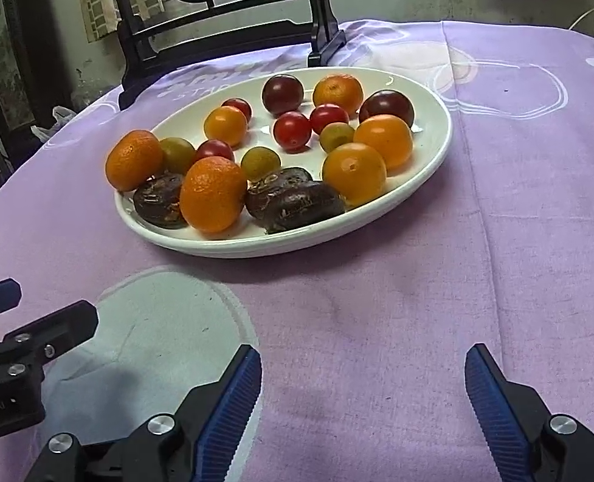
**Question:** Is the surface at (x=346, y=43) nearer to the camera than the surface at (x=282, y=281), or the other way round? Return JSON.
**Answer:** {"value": "surface at (x=282, y=281)"}

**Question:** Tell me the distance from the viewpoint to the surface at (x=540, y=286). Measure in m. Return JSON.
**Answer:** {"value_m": 0.154}

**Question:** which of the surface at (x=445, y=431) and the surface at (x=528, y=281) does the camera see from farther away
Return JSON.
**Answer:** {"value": "surface at (x=528, y=281)"}

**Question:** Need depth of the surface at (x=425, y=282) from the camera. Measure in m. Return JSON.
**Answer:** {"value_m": 0.178}

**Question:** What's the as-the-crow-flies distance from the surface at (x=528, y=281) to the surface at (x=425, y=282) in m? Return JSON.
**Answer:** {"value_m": 0.053}

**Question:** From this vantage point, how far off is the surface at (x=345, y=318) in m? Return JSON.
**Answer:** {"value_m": 0.175}

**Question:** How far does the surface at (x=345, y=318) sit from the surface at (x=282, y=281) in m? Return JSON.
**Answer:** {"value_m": 0.044}

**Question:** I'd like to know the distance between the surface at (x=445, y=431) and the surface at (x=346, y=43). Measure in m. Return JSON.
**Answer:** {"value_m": 0.537}

